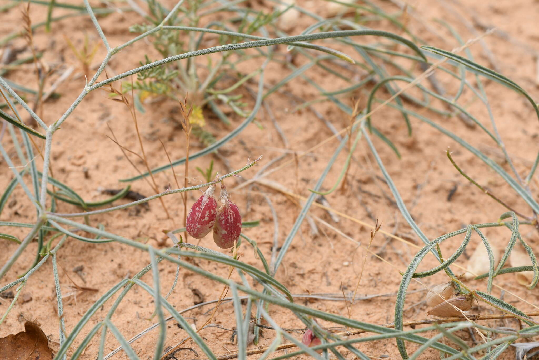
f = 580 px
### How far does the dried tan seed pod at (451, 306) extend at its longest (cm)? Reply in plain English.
I make the dried tan seed pod at (451, 306) about 1.9 centimeters.

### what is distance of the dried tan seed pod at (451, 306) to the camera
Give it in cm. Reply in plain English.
Roughly 23.4 centimeters.

